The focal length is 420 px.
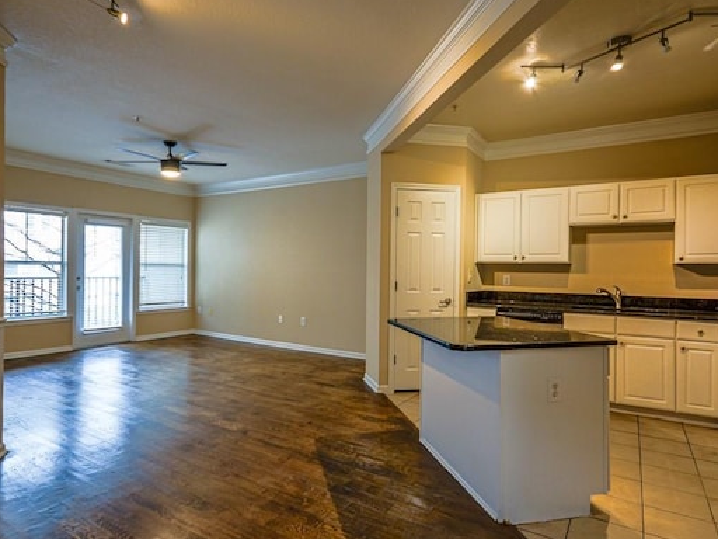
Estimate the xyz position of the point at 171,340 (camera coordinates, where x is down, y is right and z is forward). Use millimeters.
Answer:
(1230, -3251, 7203)

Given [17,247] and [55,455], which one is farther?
[17,247]

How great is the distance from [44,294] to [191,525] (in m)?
5.36

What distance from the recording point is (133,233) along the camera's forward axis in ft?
22.9

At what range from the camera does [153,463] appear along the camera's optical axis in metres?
2.72

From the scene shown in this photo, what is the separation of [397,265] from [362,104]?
5.25 ft

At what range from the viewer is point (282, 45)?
2.89 meters

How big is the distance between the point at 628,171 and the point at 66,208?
718 cm

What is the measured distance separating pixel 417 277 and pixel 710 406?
8.66 feet

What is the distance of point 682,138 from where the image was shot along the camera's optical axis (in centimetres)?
420

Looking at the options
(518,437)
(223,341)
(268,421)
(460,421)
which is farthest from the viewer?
(223,341)

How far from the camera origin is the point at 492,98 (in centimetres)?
372

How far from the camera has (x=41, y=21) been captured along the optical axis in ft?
8.54

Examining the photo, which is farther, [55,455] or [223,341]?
[223,341]

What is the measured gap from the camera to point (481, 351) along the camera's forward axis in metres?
2.23

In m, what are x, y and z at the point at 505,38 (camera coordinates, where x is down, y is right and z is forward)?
(-1.20, 0.76, 2.27)

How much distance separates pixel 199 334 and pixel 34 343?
258 centimetres

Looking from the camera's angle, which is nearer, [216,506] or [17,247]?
[216,506]

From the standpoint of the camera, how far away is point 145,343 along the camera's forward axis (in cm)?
686

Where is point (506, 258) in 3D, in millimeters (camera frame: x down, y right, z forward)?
(-109, 1579, 4617)

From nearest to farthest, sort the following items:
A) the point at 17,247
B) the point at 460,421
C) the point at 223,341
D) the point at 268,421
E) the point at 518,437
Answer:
the point at 518,437
the point at 460,421
the point at 268,421
the point at 17,247
the point at 223,341

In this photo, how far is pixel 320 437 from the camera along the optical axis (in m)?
3.22

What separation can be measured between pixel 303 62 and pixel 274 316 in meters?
4.54
